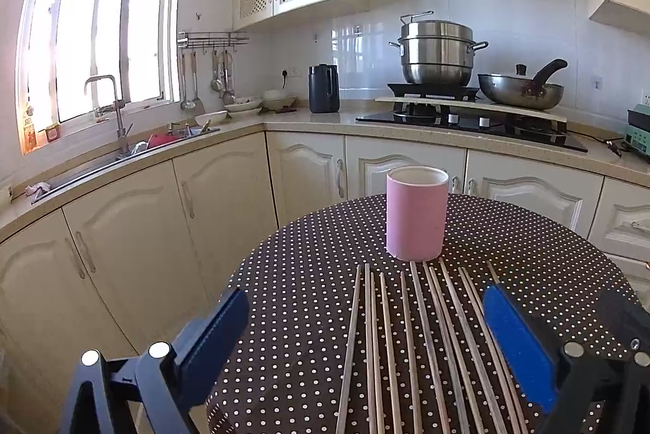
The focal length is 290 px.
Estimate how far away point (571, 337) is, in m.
0.227
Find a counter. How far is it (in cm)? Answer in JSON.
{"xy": [308, 121], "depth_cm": 103.6}
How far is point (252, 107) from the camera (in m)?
1.431
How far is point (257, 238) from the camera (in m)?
1.217
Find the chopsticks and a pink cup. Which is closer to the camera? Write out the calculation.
Chopsticks: at (433, 363), depth ≈ 22.5 cm
Pink cup: at (417, 213), depth ≈ 35.0 cm
Compare the depths: 22.5 < 35.0
Closer: chopsticks
